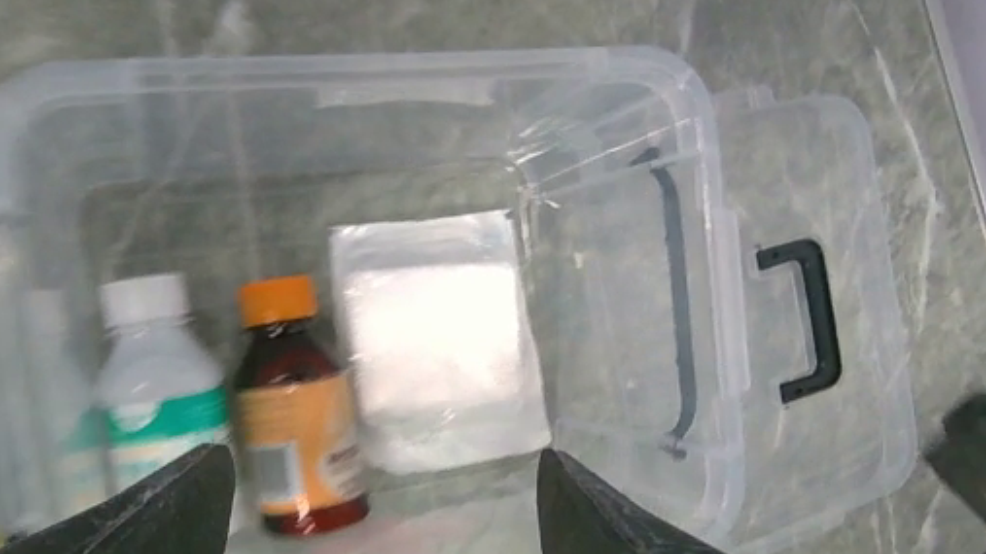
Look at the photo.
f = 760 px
Q1. Loading items starting from the right side of the image, is the black handle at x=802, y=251 loaded after or before the orange cap at x=275, y=300?
A1. Before

Q2. If the black handle were moved halfway toward the white bottle at x=164, y=387, would it then be left of the white bottle at x=164, y=387 in the camera's view?
A2. No

Q3. To reach the white bottle at x=164, y=387 from the image centre, should the gripper move towards or away from the image's right edge?
A3. Away from

